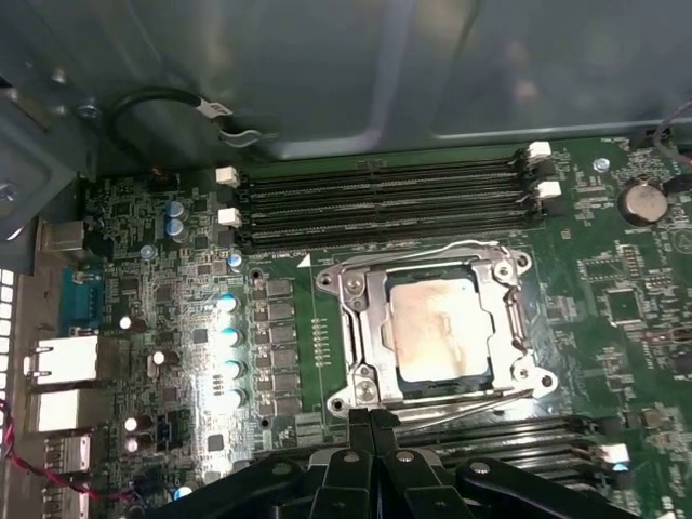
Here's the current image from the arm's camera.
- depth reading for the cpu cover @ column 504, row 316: 19.3 centimetres
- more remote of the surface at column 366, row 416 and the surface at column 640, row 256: the surface at column 640, row 256
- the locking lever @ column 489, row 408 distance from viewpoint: 18.7 centimetres
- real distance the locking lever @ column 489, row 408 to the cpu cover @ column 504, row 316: 4.1 centimetres
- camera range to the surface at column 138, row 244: 20.3 centimetres
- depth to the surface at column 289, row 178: 20.9 centimetres
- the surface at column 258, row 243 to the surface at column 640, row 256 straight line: 18.5 centimetres
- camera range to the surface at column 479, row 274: 19.7 centimetres
